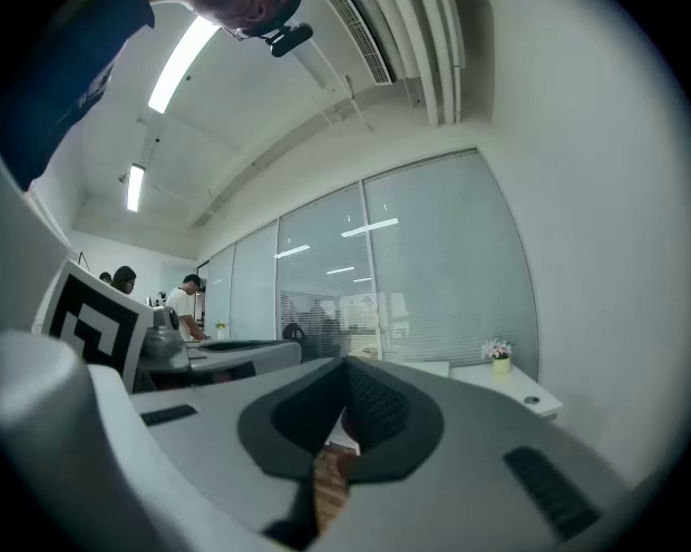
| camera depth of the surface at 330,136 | 179 cm. |
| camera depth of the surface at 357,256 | 134 cm. |
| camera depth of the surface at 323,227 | 156 cm. |
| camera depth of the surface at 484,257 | 90 cm. |
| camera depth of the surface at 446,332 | 95 cm. |
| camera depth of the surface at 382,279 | 121 cm. |
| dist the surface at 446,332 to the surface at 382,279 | 56 cm. |
